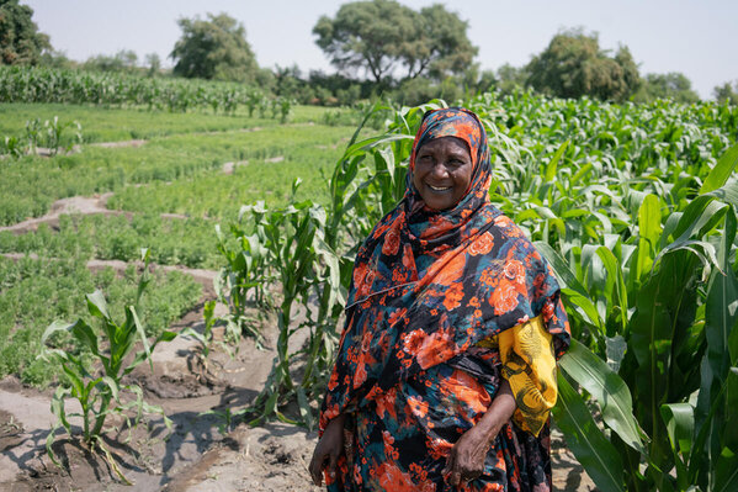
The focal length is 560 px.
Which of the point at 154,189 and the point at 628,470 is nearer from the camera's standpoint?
the point at 628,470

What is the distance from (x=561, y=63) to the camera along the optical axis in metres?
31.9

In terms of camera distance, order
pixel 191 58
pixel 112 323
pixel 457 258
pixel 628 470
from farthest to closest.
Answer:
pixel 191 58, pixel 112 323, pixel 628 470, pixel 457 258

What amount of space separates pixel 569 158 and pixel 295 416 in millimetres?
3784

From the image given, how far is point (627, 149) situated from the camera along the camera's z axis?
21.8 ft

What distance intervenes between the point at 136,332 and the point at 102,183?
6.37 meters

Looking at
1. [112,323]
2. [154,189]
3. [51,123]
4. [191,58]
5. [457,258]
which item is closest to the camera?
[457,258]

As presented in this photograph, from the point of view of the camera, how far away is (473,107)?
836 centimetres

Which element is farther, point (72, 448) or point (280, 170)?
point (280, 170)

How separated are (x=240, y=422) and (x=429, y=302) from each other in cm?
208

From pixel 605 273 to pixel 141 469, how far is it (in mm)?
2408

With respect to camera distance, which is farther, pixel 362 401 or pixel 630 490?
pixel 630 490

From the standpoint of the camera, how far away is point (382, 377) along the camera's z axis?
160 centimetres

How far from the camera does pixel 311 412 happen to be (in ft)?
10.7

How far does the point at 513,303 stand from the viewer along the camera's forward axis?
4.93 feet

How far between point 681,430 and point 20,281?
16.2ft

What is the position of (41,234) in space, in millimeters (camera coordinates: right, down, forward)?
(-3338, -113, 5742)

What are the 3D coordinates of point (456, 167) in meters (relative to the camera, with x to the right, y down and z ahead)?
(0.25, -0.23, 1.61)

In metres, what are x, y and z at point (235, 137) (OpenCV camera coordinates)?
(-3.91, -3.19, 16.59)

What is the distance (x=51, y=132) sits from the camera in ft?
34.3

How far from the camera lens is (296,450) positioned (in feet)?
9.66

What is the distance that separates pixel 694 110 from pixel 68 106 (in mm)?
20580

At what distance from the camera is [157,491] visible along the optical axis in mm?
2693
